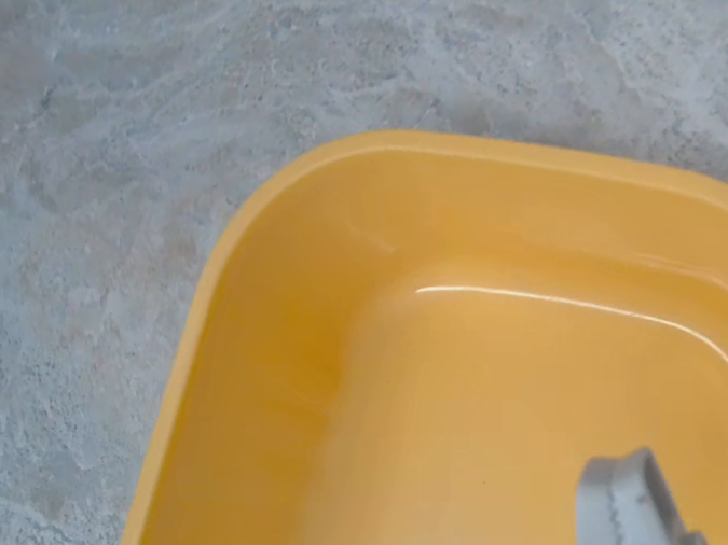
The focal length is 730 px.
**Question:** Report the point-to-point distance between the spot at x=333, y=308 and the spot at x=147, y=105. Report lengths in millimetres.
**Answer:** 140 mm

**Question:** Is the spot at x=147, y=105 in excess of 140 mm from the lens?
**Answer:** yes

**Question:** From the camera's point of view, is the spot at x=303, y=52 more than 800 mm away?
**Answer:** no

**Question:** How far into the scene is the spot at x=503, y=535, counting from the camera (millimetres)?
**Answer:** 214 mm

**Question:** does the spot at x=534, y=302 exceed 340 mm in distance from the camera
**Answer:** no

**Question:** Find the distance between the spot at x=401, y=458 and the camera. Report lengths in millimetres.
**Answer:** 237 mm

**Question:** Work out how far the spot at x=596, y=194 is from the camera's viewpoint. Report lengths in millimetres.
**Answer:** 174 mm

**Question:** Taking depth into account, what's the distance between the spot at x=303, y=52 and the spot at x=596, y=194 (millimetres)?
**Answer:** 170 mm

